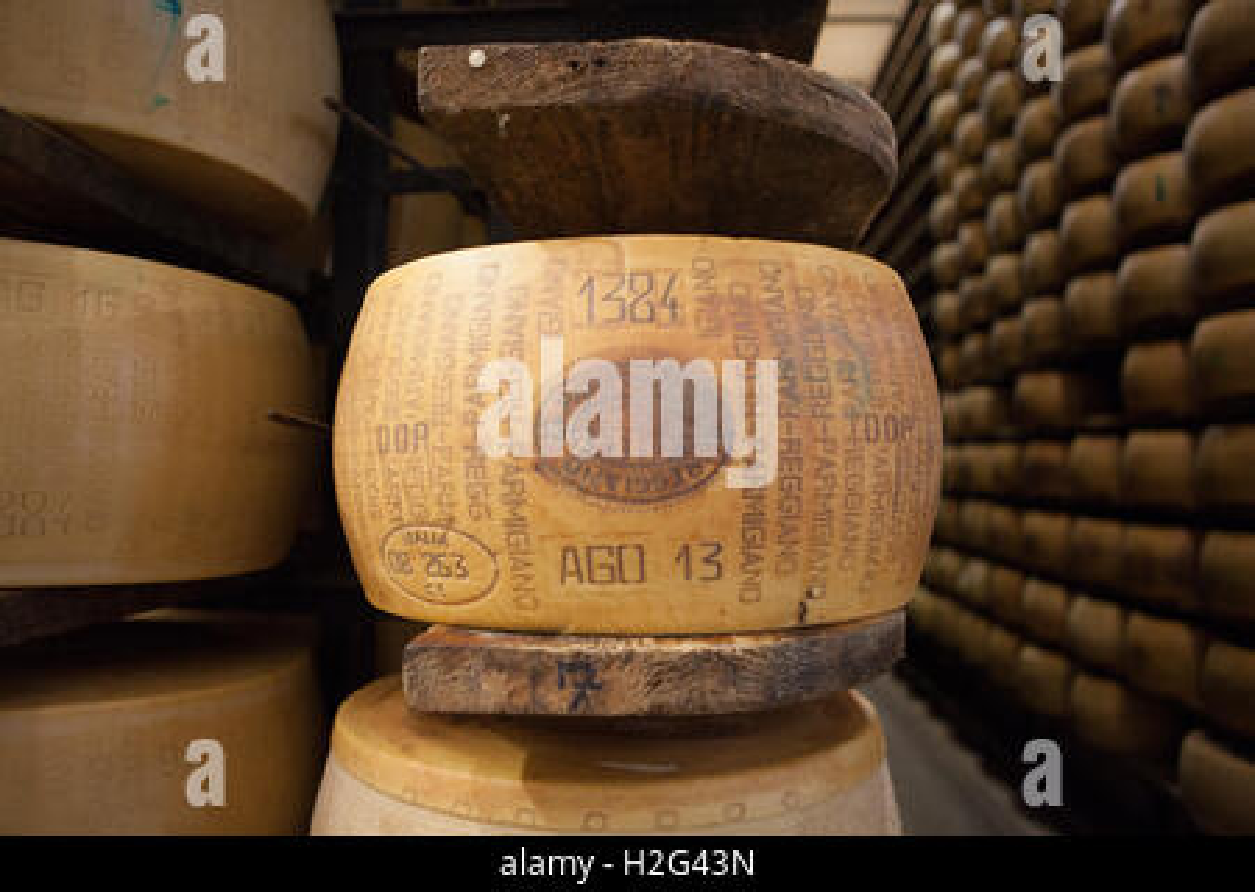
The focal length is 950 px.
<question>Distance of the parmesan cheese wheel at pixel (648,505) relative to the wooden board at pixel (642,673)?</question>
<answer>112 millimetres</answer>
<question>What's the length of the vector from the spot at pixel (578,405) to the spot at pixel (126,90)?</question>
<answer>612 millimetres</answer>
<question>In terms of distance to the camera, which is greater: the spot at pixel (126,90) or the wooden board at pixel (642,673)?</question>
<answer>the spot at pixel (126,90)</answer>
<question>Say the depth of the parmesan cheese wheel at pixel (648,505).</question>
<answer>644 millimetres</answer>
